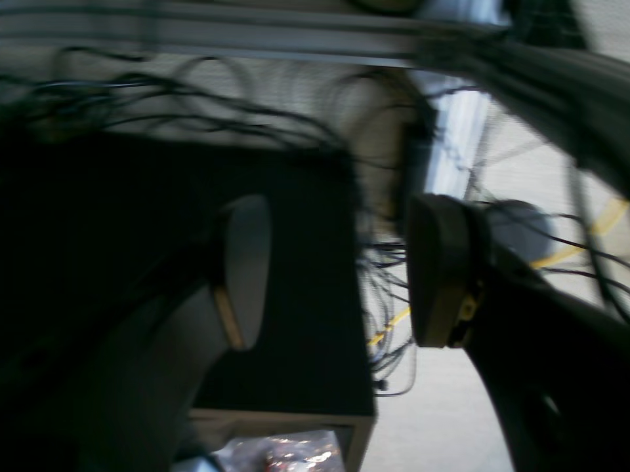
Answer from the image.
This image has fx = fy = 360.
the spot at [316, 128] distance from lens (centimeters) = 60
the spot at [356, 156]–the spot at [260, 126] distance (centimeters) = 17
depth to the spot at [365, 70] (centimeters) = 54
estimated depth of the spot at [260, 126] (centimeters) = 61
